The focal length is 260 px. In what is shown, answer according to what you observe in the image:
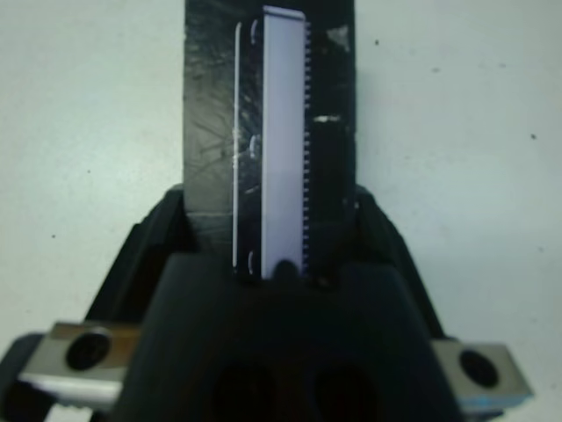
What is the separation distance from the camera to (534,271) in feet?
0.386

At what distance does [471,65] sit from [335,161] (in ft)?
0.328

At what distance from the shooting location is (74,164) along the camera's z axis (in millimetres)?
107

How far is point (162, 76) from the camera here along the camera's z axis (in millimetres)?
113

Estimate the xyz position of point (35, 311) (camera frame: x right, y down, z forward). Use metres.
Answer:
(-0.092, 0.040, 0.102)

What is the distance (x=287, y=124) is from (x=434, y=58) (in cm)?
9.2

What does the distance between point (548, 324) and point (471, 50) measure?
137 mm

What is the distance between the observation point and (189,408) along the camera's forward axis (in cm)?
3.7

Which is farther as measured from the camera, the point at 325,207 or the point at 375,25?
the point at 375,25

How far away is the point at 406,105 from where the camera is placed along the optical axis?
0.393 ft

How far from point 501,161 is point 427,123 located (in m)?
0.041

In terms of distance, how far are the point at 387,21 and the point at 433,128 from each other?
0.056m

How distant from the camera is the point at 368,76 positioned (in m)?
0.120

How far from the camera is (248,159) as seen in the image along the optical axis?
0.088m

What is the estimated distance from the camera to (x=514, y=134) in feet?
0.402

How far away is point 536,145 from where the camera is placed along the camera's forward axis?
0.123 m

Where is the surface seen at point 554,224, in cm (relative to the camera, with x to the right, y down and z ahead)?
(14.0, 0.6, 12.0)

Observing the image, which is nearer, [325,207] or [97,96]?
[325,207]

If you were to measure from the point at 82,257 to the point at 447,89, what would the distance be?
178mm

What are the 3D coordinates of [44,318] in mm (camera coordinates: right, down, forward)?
(-88, 42, 102)
